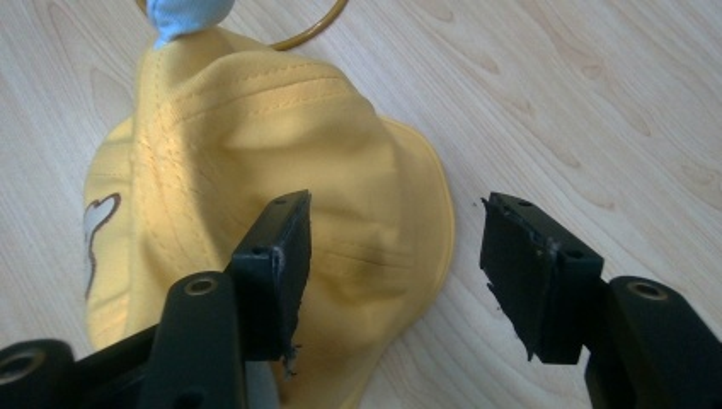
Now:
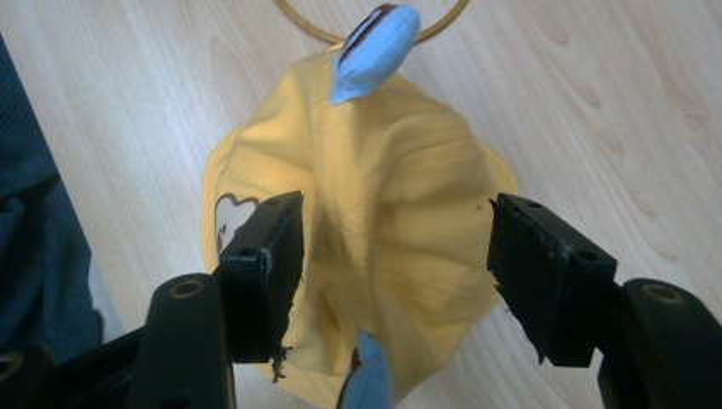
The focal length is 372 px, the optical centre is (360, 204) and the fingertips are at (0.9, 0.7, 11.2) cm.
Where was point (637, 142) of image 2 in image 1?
[544, 99]
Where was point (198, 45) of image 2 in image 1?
[76, 77]
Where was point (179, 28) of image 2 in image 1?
[54, 64]
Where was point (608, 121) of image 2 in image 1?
[511, 84]
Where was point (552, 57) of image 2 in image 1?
[442, 33]
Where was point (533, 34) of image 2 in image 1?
[419, 17]
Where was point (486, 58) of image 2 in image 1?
[377, 44]
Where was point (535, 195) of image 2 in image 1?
[455, 166]
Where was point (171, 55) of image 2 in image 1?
[46, 91]
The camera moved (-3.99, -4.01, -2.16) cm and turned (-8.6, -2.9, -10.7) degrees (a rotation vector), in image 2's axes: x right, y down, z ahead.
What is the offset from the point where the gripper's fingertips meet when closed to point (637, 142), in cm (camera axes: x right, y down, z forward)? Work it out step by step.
Match in image 1: (544, 99)
Lens distortion: small
With the camera's turn undone = (544, 99) rotated by (8.6, 2.9, 10.7) degrees = (601, 74)
Disparity in y = 74 - 142 = -68 px
Pixels from centre = 74 - 204 = -130 px
Depth = (focal length · move down - pixels from centre · move ahead) / disparity = (372 · (-4.01) - (-130) · (-2.16)) / (-68) = (-1491.72 - 280.8) / (-68) = -1772.52 / (-68) = 26.1 cm
Right of the camera ≈ 19.7 cm
Down from the camera ≈ -4.4 cm
Offset = (right, down, depth) - fingertips = (19.7, -4.4, 26.1) - (0.9, 0.7, 11.2) = (18.8, -5.1, 14.9) cm
Between the fingers? no
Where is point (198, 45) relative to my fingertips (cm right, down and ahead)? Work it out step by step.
Match in image 1: (76, 77)
Lens distortion: small
With the camera's turn undone = (76, 77) rotated by (8.6, 2.9, 10.7) degrees = (119, -35)
Disparity in y = -35 - 45 = -80 px
Pixels from centre = -35 - 204 = -239 px
Depth = (focal length · move down - pixels from centre · move ahead) / disparity = (372 · (-4.01) - (-239) · (-2.16)) / (-80) = (-1491.72 - 516.24) / (-80) = -2007.96 / (-80) = 25.1 cm
Right of the camera = (x - centre x) · depth / focal length = (198 - 360) · 25.1 / 372 = -10.9 cm
Down from the camera = (y - centre y) · depth / focal length = (45 - 204) · 25.1 / 372 = -10.7 cm
Offset = (right, down, depth) - fingertips = (-10.9, -10.7, 25.1) - (0.9, 0.7, 11.2) = (-11.8, -11.4, 13.9) cm
Between the fingers? no
